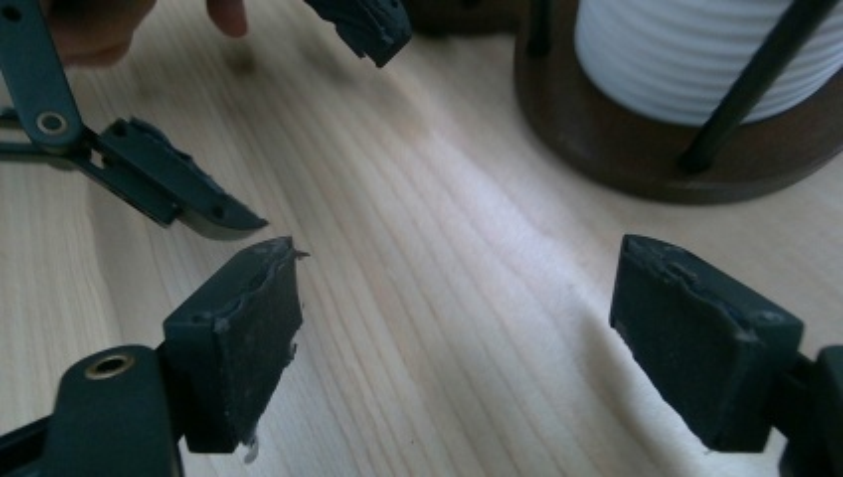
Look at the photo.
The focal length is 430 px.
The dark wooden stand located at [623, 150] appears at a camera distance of 0.13 meters.
